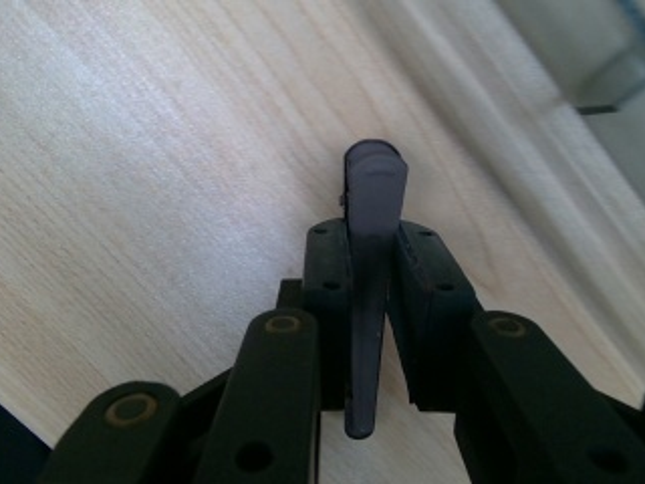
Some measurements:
| distant one of the thin dark clip at 371,202, the surface at 123,249 | The surface at 123,249. |
| distance from camera to the surface at 9,95 | 0.112 metres. |
| the surface at 529,299 depth | 0.119 metres. |
| depth difference (the surface at 168,372 farther than the surface at 101,442) | 0.075 metres. |
| farther item, the surface at 345,345 vs the surface at 81,150 | The surface at 81,150. |
| straight-line distance the thin dark clip at 371,202 to the surface at 529,299 | 0.061 metres. |
| Distance (the surface at 81,150, the surface at 123,249) | 0.027 metres. |
